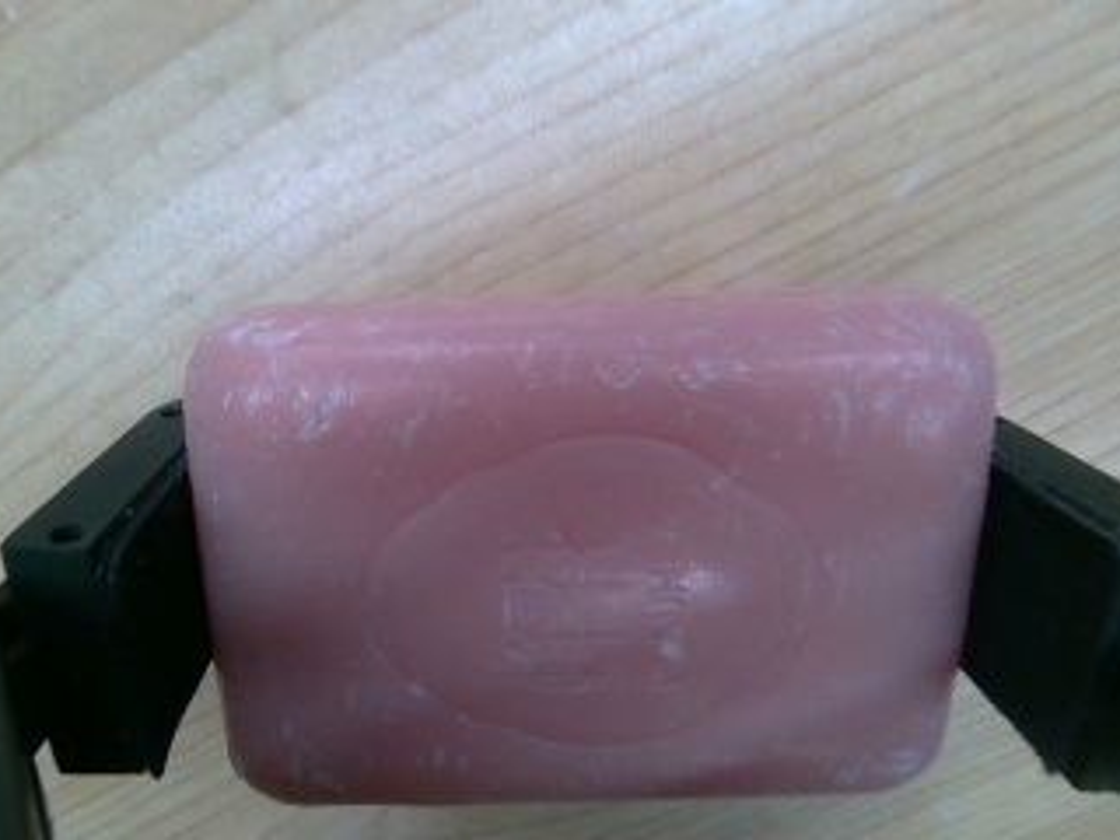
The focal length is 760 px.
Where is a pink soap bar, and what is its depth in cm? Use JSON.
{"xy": [593, 516], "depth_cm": 7.1}
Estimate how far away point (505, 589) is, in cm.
7.3
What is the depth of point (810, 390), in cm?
6.8
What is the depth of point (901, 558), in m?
0.07
